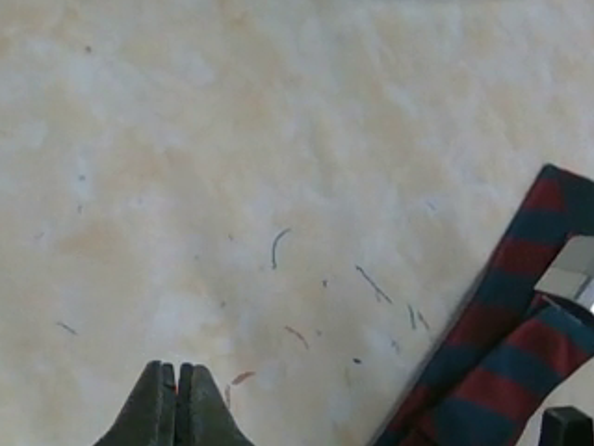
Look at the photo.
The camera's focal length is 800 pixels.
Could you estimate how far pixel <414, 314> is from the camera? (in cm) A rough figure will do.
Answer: 38
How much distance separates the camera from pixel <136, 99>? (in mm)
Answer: 312
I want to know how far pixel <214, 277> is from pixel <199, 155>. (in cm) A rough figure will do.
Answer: 5
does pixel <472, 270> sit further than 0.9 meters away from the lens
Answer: No.
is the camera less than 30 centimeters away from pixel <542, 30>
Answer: No.
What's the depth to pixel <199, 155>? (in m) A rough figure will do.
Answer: 0.32
